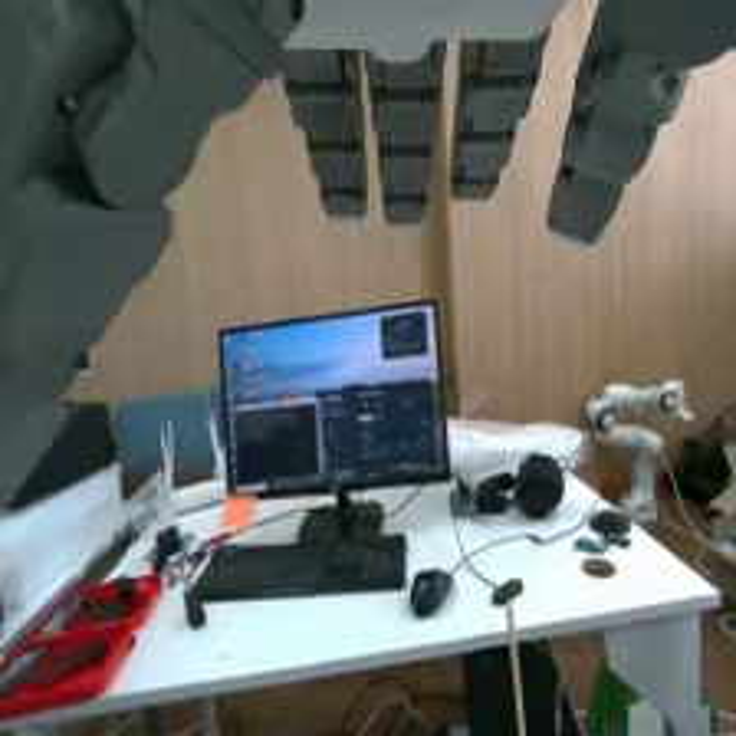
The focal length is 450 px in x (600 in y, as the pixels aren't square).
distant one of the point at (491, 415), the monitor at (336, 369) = The point at (491, 415).
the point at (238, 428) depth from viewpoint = 1114 mm.
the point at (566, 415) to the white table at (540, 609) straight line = 2110 mm.
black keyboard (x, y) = (303, 566)
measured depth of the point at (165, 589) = 958 mm.
